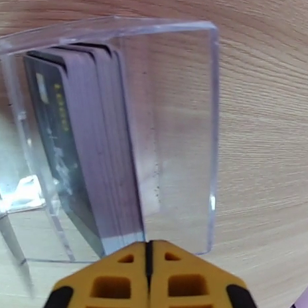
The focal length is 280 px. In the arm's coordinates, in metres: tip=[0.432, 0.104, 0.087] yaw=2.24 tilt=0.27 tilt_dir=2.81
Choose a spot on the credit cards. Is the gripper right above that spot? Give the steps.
Credit cards: pixel (89, 152)
Going straight down, the gripper lands at: (119, 156)
Error right in the image ~ -0.017 m
Error up in the image ~ 0.039 m
Image right, in the arm's axes = (cos(yaw), sin(yaw)) = (cos(2.24), sin(2.24)) = (-0.620, 0.784)
Image up, in the arm's axes = (-sin(yaw), cos(yaw)) = (-0.784, -0.620)
Move = error right * image right + error up * image up = -0.017 * (-0.620, 0.784) + 0.039 * (-0.784, -0.620) = (-0.020, -0.038) m
Goal = tip + move = (0.432, 0.104) + (-0.020, -0.038) = (0.412, 0.066) m
Distance to move = sqrt((-0.020)**2 + (-0.038)**2) = 0.043 m
Lined up (within 0.02 m)? 0.043 >= 0.02, so no
